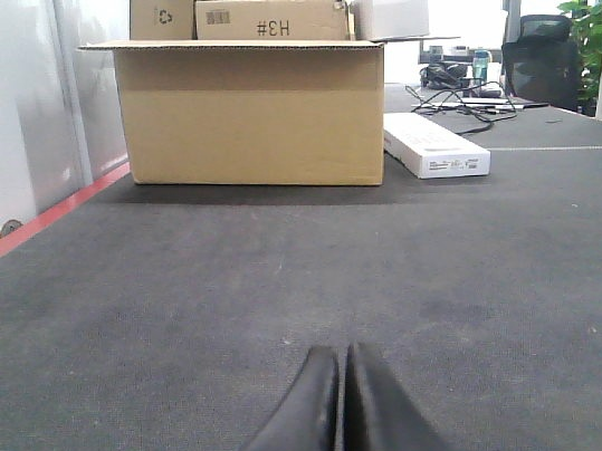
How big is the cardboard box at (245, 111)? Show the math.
Actual size ≈ 44.3 cm
Endpoints: (121, 111), (382, 113)
Apparent size = sqrt((382 - 121)^2 + (113 - 111)^2) = 261 px
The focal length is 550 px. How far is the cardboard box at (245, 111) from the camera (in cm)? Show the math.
Distance from the camera = focal length * actual size / apparent size = 550 * 44.3 / 261 = 93.4 cm
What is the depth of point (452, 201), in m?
0.899
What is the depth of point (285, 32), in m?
0.929
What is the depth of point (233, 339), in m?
0.493
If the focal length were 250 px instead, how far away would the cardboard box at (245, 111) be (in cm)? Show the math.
Distance from the camera = focal length * actual size / apparent size = 250 * 44.3 / 261 = 42.4 cm
